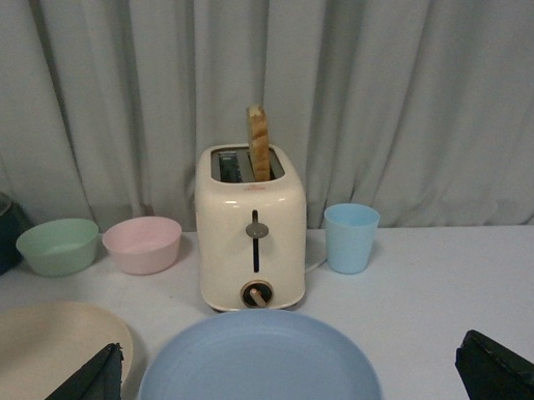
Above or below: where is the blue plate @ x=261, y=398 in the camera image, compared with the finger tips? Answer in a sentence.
The blue plate @ x=261, y=398 appears below the finger tips in the camera image.
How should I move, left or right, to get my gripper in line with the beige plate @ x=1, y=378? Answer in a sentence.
Relative to the end effector, the beige plate @ x=1, y=378 falls on the left.
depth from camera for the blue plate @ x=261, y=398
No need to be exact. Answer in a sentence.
The blue plate @ x=261, y=398 is at a depth of 397 mm.
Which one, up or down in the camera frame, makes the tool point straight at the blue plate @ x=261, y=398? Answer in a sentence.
In this camera frame, the fingers aim at the blue plate @ x=261, y=398 once they move down.
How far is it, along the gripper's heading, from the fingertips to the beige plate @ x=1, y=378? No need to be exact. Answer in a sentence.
The gripper's remaining advance to be level with the beige plate @ x=1, y=378 is 227 mm.
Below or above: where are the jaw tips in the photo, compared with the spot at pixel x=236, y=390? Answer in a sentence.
In the photo, the jaw tips are above the spot at pixel x=236, y=390.
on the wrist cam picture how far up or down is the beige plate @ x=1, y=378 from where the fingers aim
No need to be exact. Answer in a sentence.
The up/down move of the end effector in its own frame that lines it up with the beige plate @ x=1, y=378 is 256 mm down.
